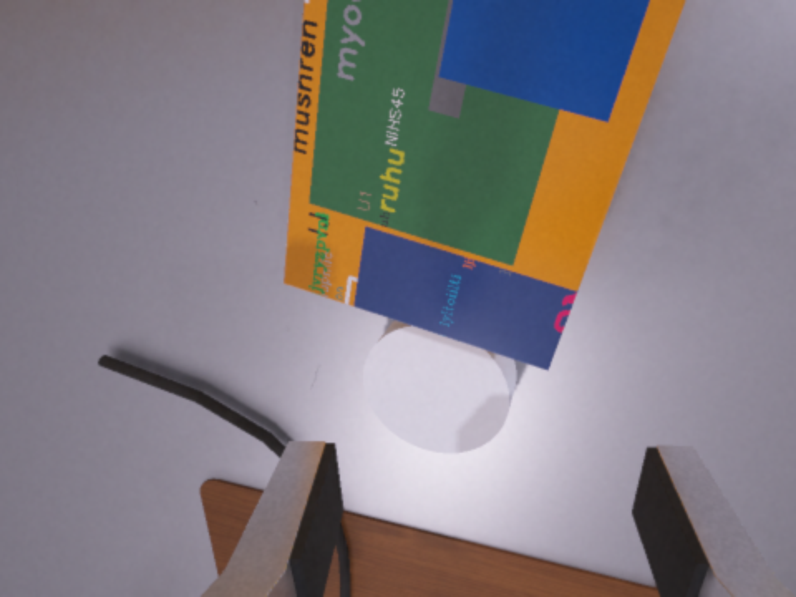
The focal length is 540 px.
Tell me if the cap located at <438, 388> is further right than the fingers. nope
How far is the box located at <465, 156> displaced sideways from the gripper fingers? left 5 millimeters
Is the point at <234, 332> left or right of the gripper, and by how much? left 106 millimeters
gripper has to go right for the point at <131, 9>? nope
The point at <75, 229> is the target. How far do I shift sideways and vertically to align? left 176 millimeters, then up 5 millimeters
For this image, determine the depth of the point at <234, 332>. 238 millimeters
